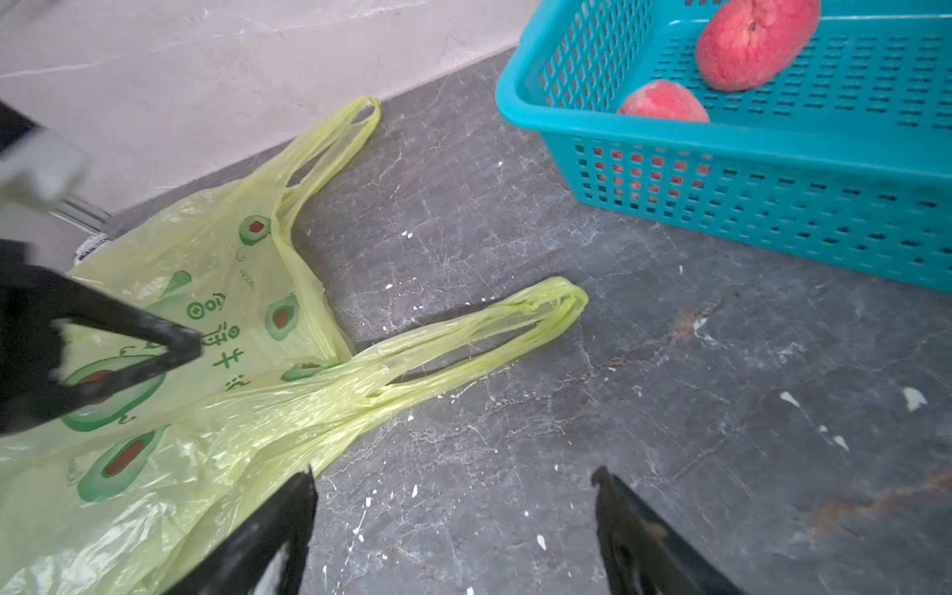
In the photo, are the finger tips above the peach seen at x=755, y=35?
No.

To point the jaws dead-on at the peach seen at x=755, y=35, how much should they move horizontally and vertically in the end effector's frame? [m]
The in-plane displacement from the gripper axis to the peach seen at x=755, y=35 amounts to 0.20 m to the right and 0.14 m up.

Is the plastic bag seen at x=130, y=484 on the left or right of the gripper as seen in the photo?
Hmm, left.

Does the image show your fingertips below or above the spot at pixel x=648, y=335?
The fingertips appear below the spot at pixel x=648, y=335 in the image.

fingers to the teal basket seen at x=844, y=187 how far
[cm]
The teal basket seen at x=844, y=187 is 19 cm away.

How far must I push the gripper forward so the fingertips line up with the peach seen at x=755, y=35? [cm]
21 cm.

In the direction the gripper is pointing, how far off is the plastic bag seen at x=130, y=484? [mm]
About 70 mm.

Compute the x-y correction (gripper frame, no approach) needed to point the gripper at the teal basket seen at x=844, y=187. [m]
It's 0.16 m to the right and 0.06 m up.

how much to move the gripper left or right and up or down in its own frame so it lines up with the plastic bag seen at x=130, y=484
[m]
The sideways and vertical offset from the gripper's axis to the plastic bag seen at x=130, y=484 is 0.20 m to the left and 0.10 m down.

